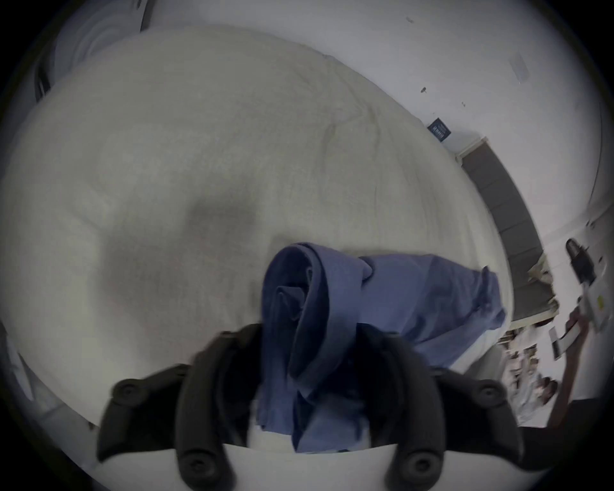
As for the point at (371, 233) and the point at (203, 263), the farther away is the point at (371, 233).
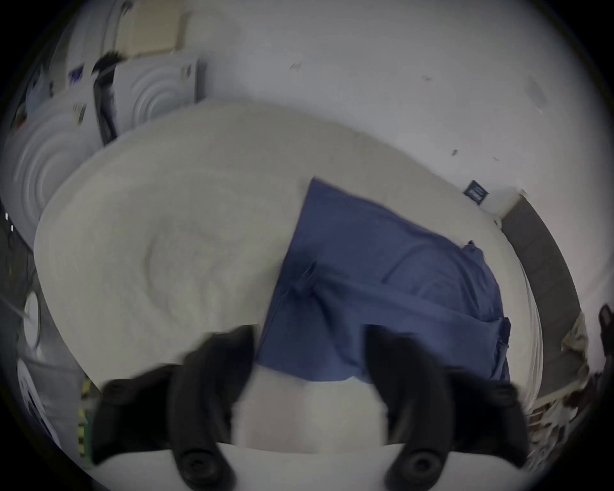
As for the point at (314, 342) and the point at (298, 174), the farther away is the point at (298, 174).
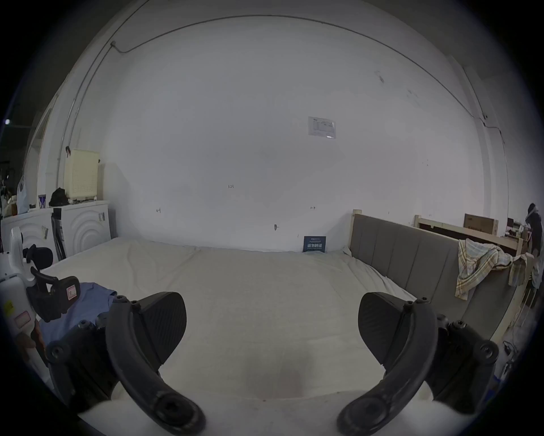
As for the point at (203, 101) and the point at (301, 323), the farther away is the point at (203, 101).
